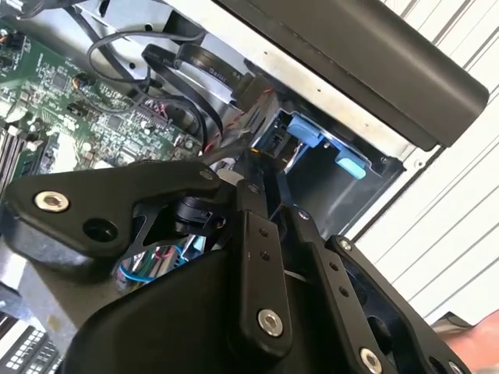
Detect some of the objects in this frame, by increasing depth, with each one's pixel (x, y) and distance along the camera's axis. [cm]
- black ribbon cable: [193, 54]; 11.4 cm
- blue plastic latch: [299, 127]; 15.2 cm
- blue plastic latch: [354, 165]; 15.6 cm
- black ribbon cable: [160, 60]; 16.1 cm
- green circuit board: [50, 128]; 30.4 cm

